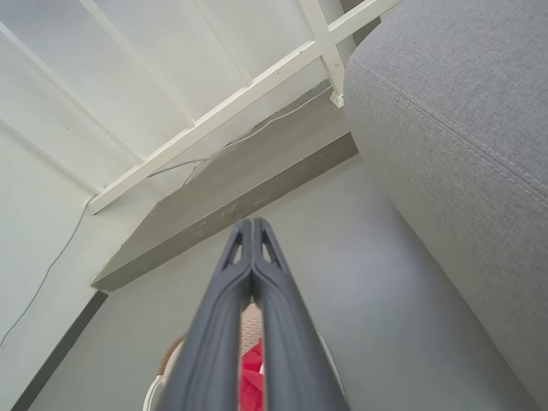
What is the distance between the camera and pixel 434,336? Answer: 423 mm
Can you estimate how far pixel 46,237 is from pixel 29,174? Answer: 195 mm
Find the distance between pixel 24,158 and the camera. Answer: 709 mm
